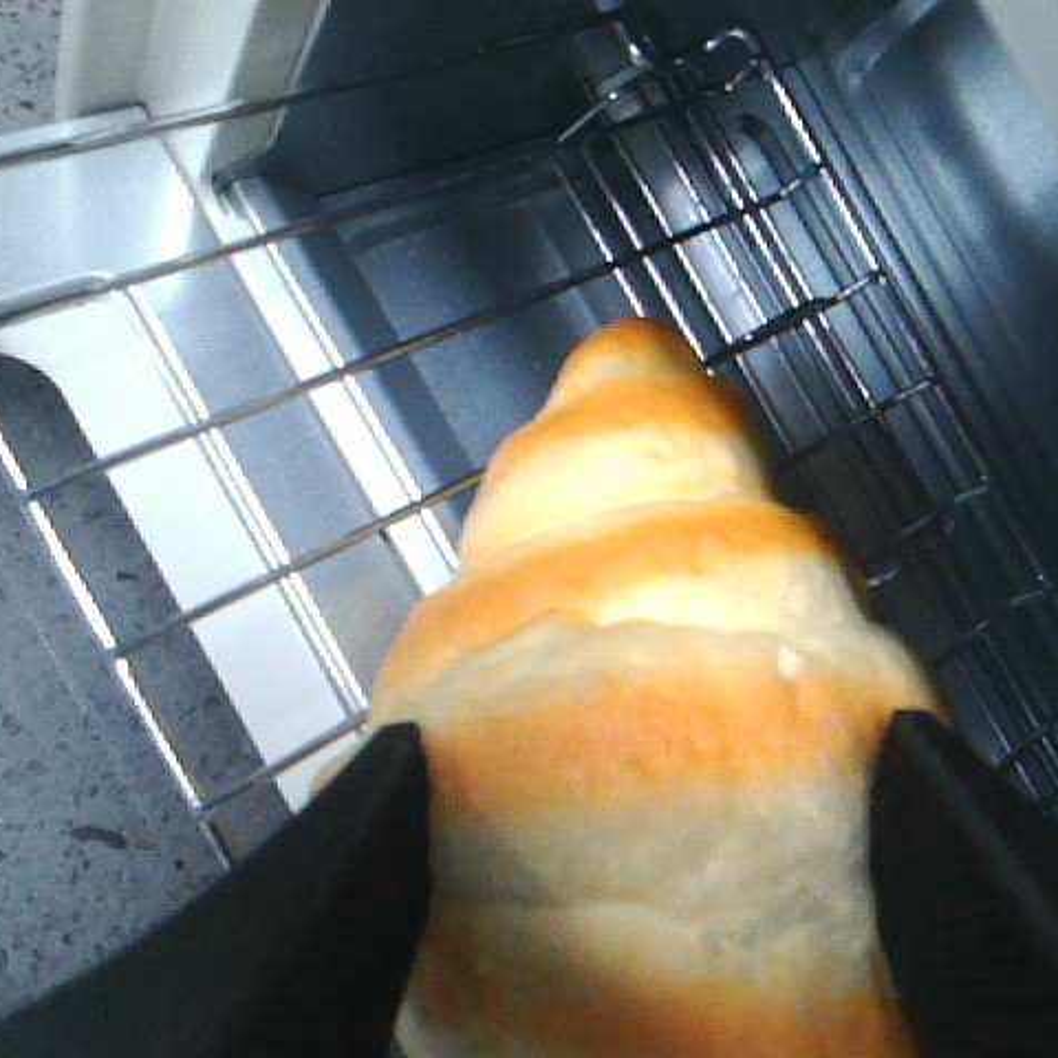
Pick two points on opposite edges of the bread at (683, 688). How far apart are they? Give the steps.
Physical span ≈ 6.3 cm
Opposite edges: (375, 688), (926, 688)
Apparent span = 926 − 375 = 551 px
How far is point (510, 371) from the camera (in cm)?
23.4
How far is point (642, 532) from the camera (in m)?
0.123
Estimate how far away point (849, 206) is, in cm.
28.3
